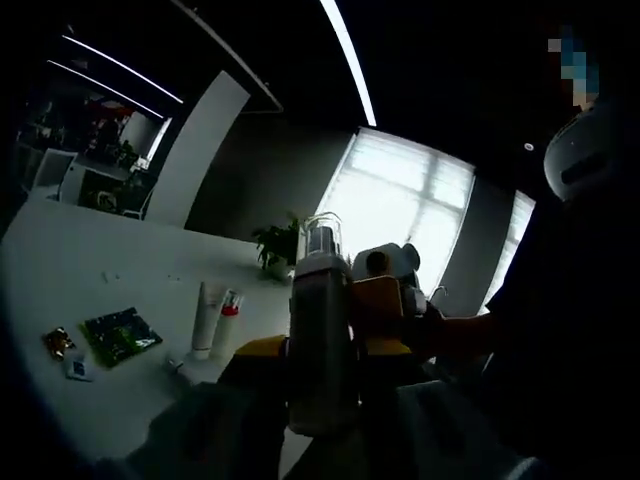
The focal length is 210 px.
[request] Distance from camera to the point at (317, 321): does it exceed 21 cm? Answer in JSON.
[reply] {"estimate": false}
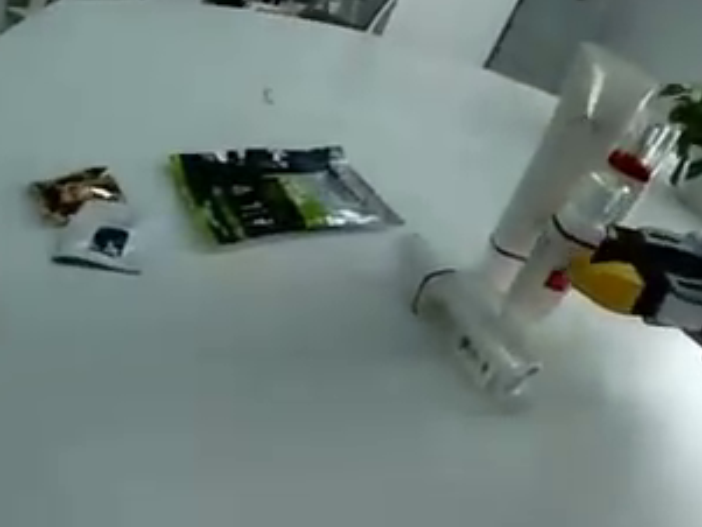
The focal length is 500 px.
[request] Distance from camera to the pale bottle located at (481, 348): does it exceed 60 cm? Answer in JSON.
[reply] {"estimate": false}
